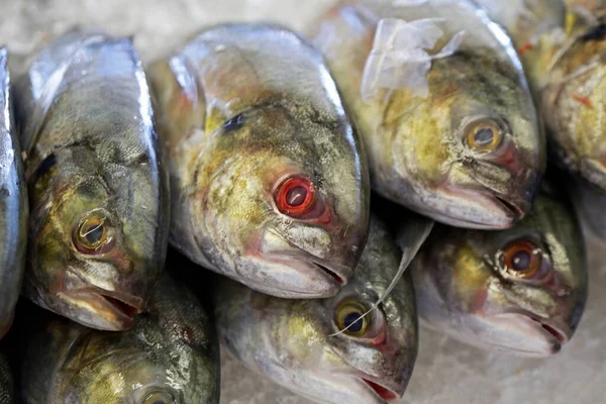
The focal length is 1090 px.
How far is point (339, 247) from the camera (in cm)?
40.3
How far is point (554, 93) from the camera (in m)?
0.48
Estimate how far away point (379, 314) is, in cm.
42.9
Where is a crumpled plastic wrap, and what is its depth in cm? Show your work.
Location: (404, 56)
Endpoints: (360, 89), (462, 30)
Span in pixels = sqrt((462 - 360)**2 + (89 - 30)**2) = 118 px
Real span ~ 5.0 cm
Distance = focal length * real span / span in pixels = 1090 * 5.0 / 118 = 46.2 cm
